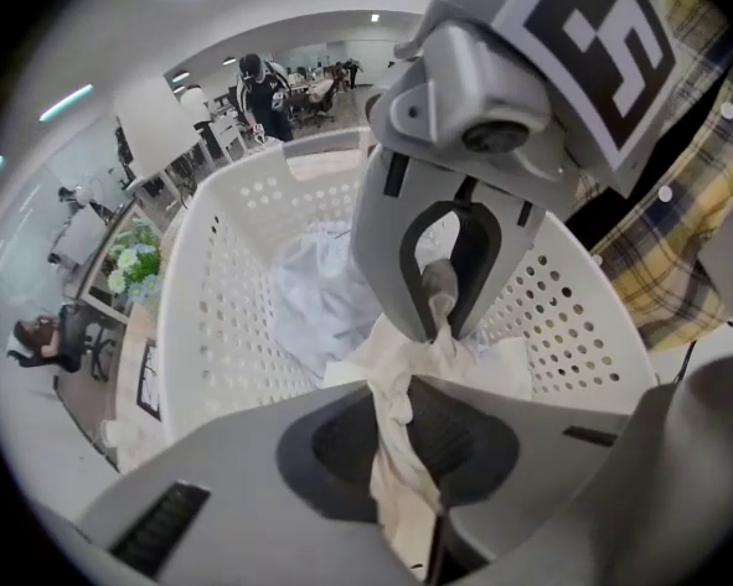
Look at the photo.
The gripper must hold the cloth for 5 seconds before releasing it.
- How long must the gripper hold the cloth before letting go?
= It must hold the cloth for 5 seconds.
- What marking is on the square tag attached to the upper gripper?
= It has a black-and-white blocky pattern, like a fiducial marker.
- Is the spot at pixel (550,385) or is the spot at pixel (364,234) the farther one from the camera?
= spot at pixel (550,385)
- Is the distance from the camera to the spot at pixel (226,340) smaller than the distance from the camera to the spot at pixel (257,346)? True or false?
= true
- I need to know which is nearer the camera, the spot at pixel (311,224) or the white basket at (216,307).
= white basket at (216,307)
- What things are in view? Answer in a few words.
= Laundry basket, cloths, two grippers, flowers, people, office furniture
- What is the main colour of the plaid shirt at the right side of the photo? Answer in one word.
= Yellow
